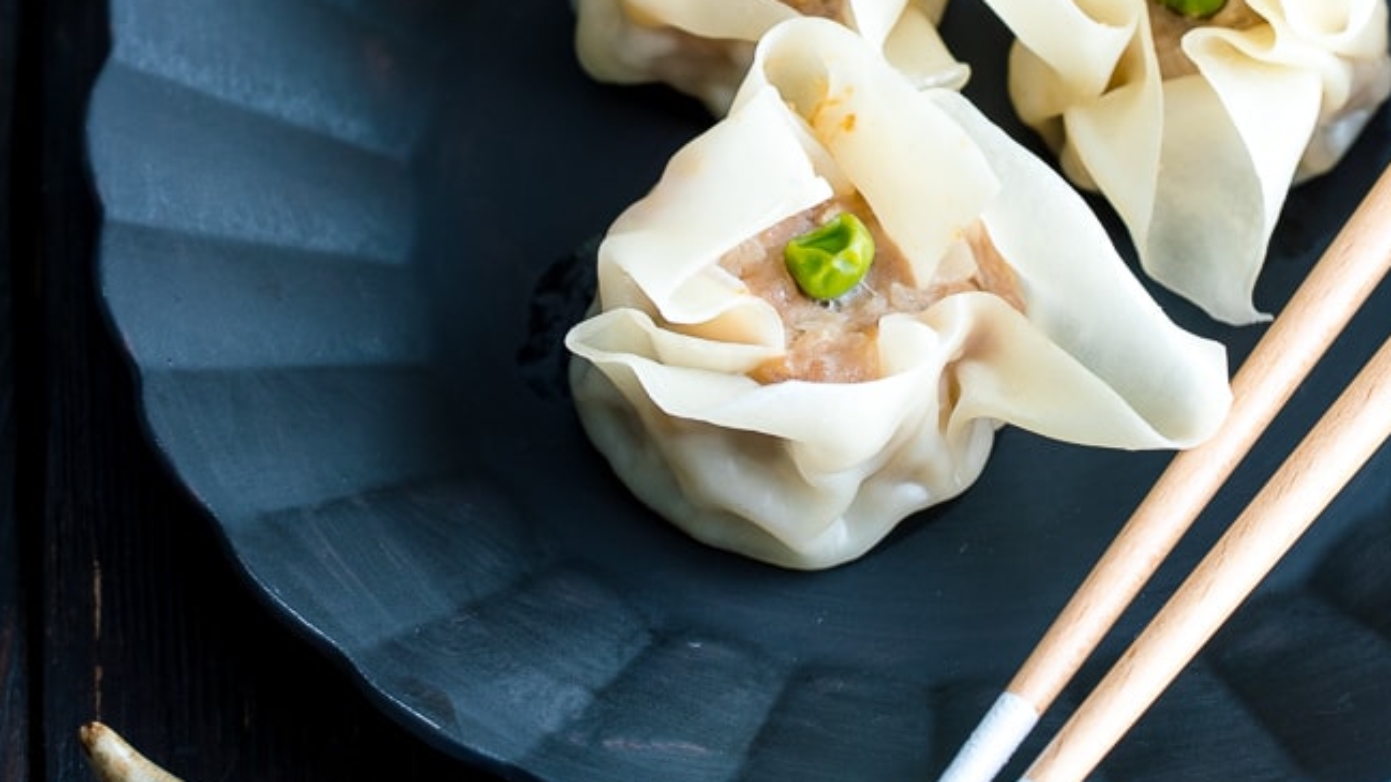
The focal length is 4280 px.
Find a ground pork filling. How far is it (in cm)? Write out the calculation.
Position in the image: (862, 305)
Edges: (759, 298), (1008, 266)
Apparent span = √((1008 − 759)² + (298 − 266)²) = 251 px
Real span ≈ 2.8 cm
Depth = focal length × real span / apparent span = 4280 × 2.8 / 251 = 47.7 cm
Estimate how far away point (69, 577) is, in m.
0.494
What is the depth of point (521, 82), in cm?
51.6
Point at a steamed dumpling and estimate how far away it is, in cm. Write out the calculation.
Position in the image: (873, 354)
Edges: (569, 337), (1222, 348)
Apparent span = √((1222 − 569)² + (348 − 337)²) = 653 px
Real span ≈ 7.2 cm
Depth = focal length × real span / apparent span = 4280 × 7.2 / 653 = 47.2 cm
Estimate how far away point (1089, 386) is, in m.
0.461
